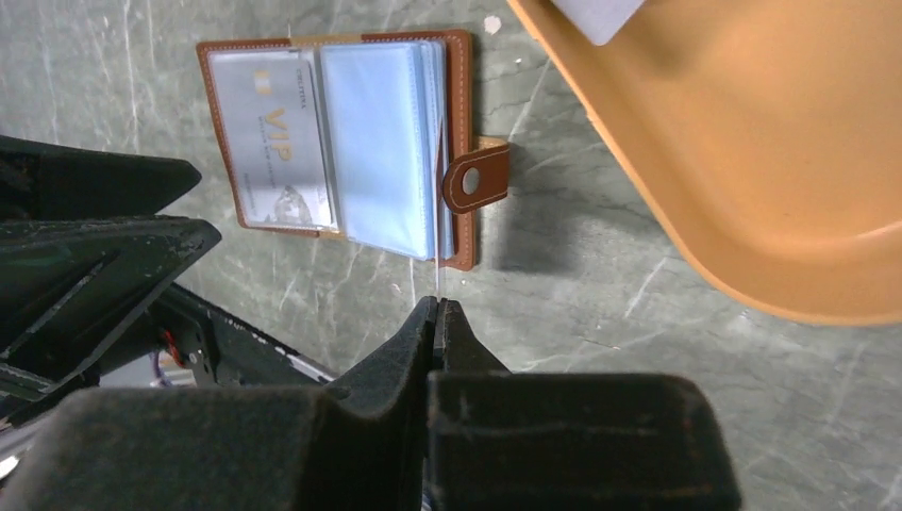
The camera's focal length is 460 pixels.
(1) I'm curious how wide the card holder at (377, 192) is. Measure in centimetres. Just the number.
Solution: 9.7
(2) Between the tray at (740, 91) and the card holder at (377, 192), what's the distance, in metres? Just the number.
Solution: 0.151
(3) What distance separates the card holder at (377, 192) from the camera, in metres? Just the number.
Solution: 0.221
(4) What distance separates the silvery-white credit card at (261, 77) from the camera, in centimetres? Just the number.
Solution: 23.0
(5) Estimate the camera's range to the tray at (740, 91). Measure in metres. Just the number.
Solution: 0.138
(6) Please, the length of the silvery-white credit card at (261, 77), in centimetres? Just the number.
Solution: 9.3
